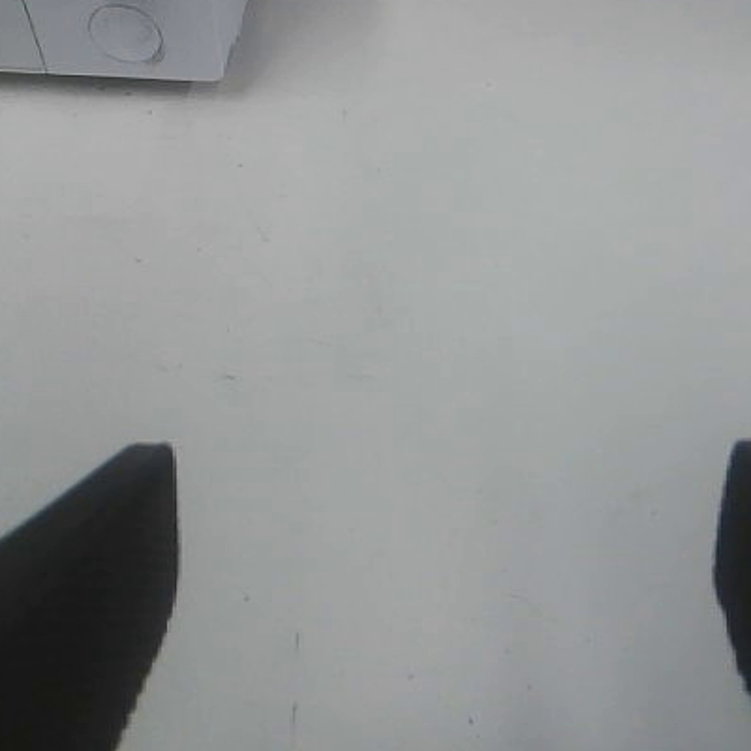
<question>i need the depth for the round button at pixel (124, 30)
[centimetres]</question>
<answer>48.1 centimetres.</answer>
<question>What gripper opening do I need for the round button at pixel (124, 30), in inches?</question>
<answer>1.4 inches.</answer>
